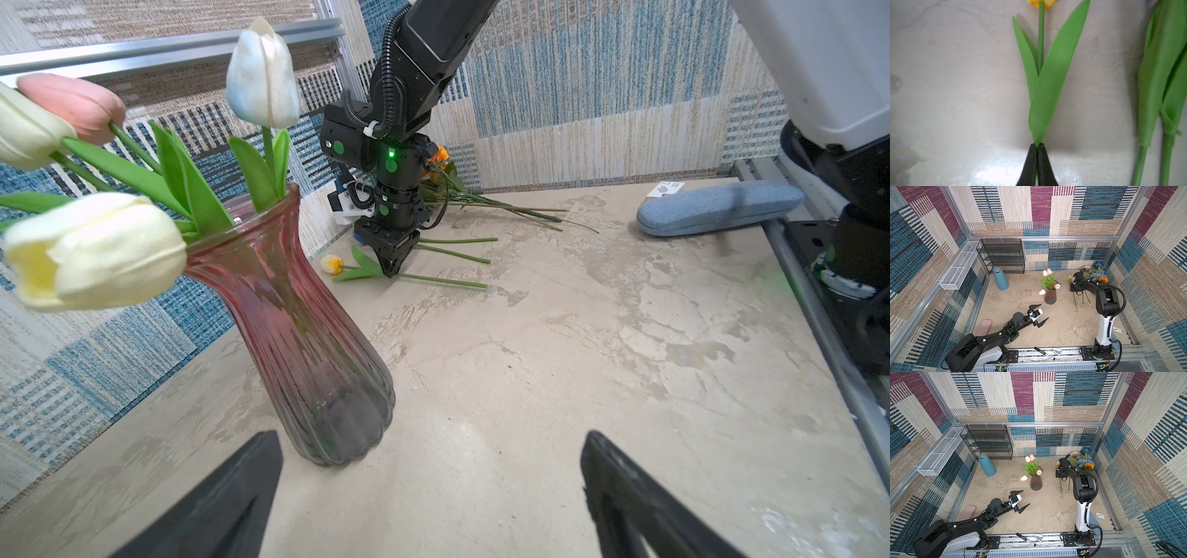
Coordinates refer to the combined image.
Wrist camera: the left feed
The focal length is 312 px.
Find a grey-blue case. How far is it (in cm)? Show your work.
Location: (718, 208)
Edges: (717, 186), (724, 229)
Size in the image = sqrt((724 - 717)^2 + (229 - 186)^2) = 44 px
Actual size ≈ 5.3 cm
Depth = focal length * actual size / size in the image = 312 * 5.3 / 44 = 37.6 cm
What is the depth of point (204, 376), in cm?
44.9
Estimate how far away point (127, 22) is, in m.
0.442
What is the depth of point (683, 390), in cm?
24.9
